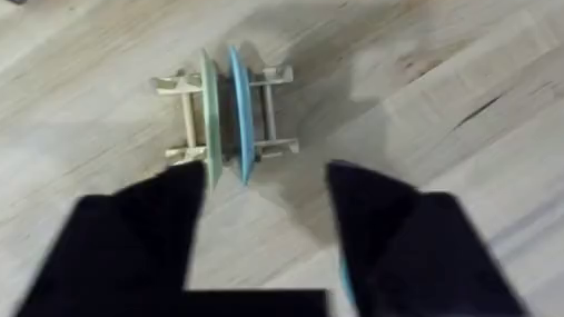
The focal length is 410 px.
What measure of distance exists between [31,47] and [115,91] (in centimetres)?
9.1

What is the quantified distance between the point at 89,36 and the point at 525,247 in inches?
18.45

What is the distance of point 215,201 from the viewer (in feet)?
1.312

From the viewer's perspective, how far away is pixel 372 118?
0.393 metres

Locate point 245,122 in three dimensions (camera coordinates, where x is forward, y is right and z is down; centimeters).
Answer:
(28.1, -2.6, -2.5)

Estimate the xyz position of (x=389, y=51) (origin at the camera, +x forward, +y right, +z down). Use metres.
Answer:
(0.385, 0.101, -0.101)

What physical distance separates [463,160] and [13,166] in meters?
0.440

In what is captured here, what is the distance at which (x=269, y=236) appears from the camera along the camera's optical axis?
1.328 feet

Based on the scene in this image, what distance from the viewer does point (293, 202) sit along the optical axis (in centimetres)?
40.1

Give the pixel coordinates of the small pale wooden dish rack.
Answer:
(224, 116)

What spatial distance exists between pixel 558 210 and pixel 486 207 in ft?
0.226

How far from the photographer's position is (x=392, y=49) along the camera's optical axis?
1.264 ft

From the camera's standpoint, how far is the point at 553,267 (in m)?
0.413

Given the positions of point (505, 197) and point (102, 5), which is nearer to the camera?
point (102, 5)

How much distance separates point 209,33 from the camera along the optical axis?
0.380m

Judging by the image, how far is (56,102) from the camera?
0.386 m
